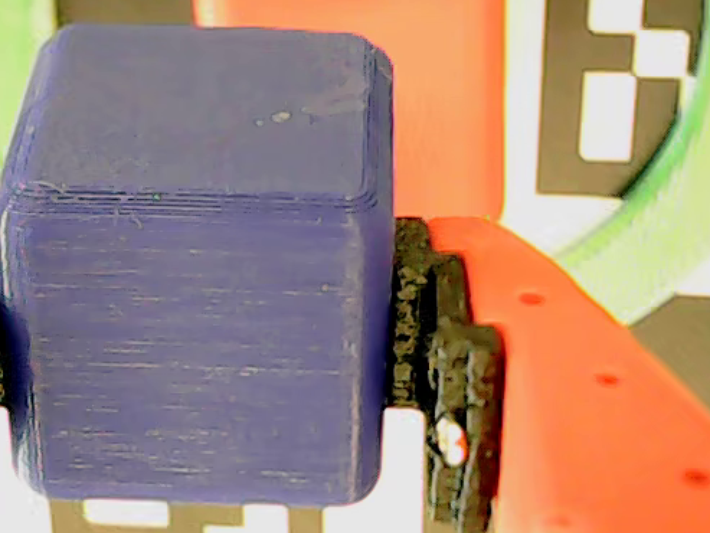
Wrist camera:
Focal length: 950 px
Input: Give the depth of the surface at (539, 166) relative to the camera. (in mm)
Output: Around 96 millimetres.
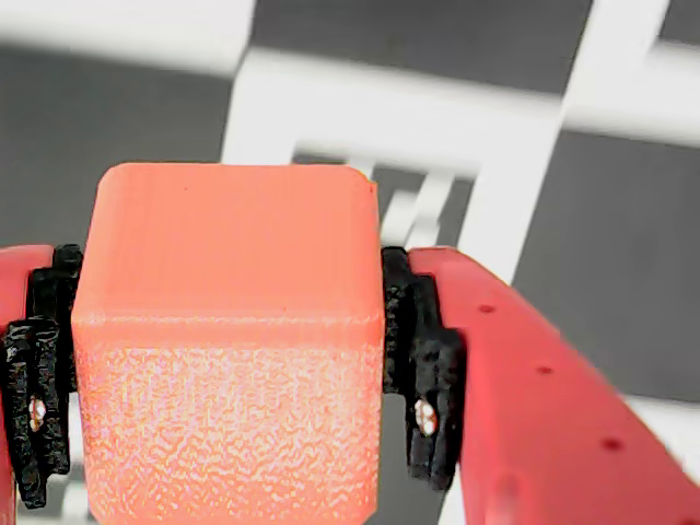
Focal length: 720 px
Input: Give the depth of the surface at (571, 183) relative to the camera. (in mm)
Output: Around 173 millimetres.
